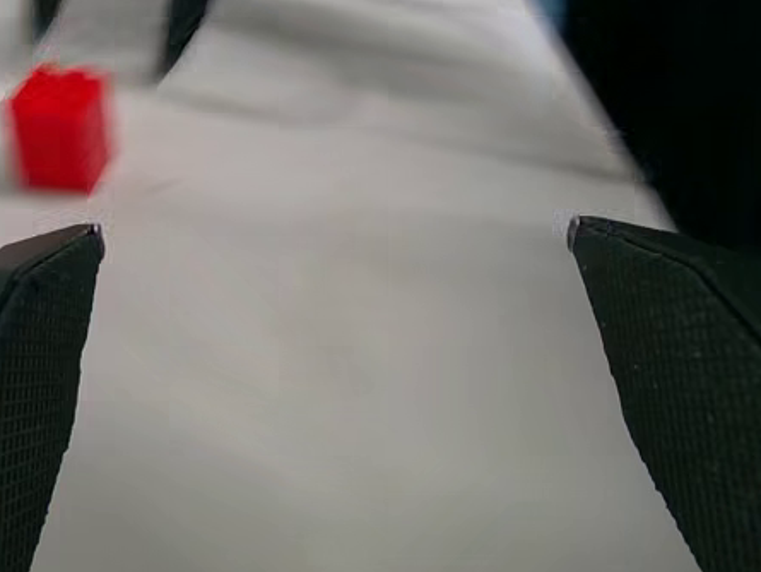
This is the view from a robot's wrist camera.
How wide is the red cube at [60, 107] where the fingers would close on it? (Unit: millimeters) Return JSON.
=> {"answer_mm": 37}
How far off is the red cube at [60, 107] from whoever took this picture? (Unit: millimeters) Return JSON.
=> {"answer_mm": 246}
